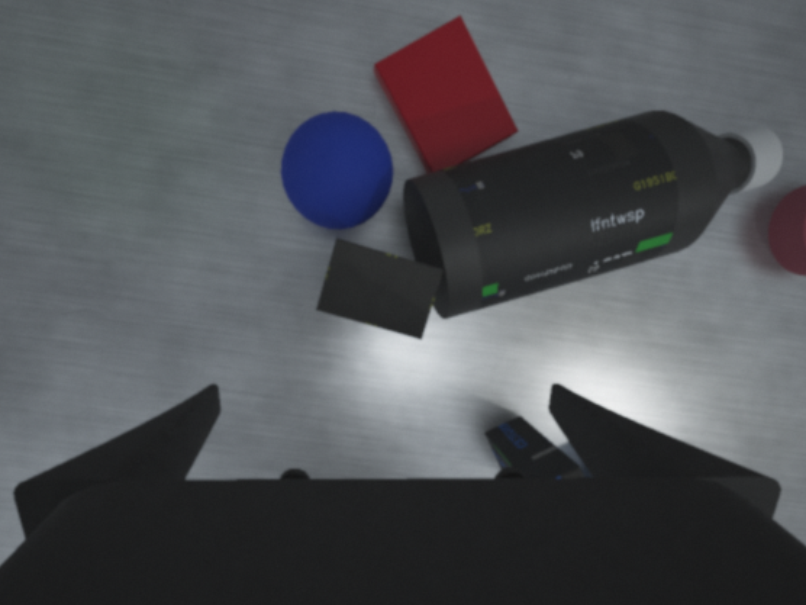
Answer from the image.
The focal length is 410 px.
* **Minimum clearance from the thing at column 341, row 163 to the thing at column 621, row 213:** 6 mm
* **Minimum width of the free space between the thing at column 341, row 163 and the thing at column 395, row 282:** 8 mm
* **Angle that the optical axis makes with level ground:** 81°
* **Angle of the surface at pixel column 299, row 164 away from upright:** 52°
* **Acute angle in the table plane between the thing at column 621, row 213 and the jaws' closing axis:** 16°
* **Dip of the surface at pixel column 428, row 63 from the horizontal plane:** 0°
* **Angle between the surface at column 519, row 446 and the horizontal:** 90°
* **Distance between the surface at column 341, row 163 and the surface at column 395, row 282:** 62 mm
